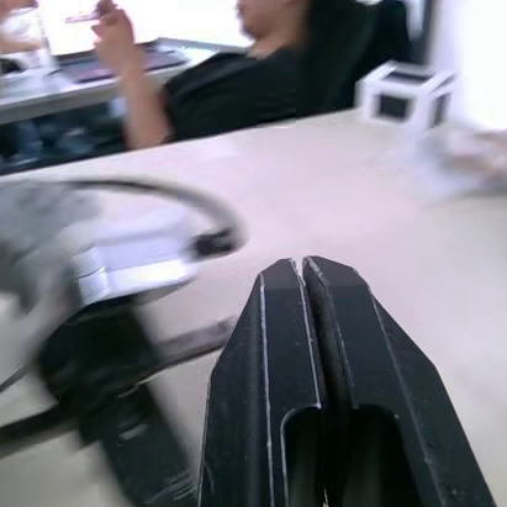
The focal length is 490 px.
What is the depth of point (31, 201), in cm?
23.9
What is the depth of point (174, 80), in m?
0.929
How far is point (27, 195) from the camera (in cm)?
24.1
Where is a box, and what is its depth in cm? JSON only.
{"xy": [408, 96], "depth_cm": 70.3}
